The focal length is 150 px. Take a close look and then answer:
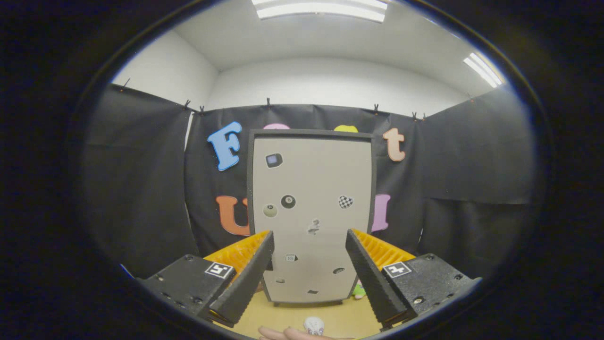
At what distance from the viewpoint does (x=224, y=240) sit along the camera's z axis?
899 mm

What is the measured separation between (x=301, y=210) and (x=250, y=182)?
0.177m

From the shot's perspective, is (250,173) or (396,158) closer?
(250,173)

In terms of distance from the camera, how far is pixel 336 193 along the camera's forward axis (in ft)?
1.435

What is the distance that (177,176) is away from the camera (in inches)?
32.46

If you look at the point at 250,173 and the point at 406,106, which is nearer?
the point at 250,173

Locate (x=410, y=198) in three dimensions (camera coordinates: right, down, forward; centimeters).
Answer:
(80.6, 23.1, 95.5)

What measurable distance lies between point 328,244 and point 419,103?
199.1cm

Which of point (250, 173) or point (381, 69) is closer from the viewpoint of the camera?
point (250, 173)

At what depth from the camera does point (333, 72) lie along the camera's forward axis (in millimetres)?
1335

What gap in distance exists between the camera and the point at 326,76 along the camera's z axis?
1.335 meters

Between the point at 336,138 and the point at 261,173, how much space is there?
24.7cm

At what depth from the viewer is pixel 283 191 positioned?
16.93 inches

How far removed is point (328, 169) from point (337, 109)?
0.811 meters

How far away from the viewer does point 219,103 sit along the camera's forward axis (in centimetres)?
136.9

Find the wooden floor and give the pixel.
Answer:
(292, 317)

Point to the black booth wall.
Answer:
(137, 189)

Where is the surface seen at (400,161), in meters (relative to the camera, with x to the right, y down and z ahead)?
(0.731, -0.092, 1.018)

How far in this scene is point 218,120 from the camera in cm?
89.8
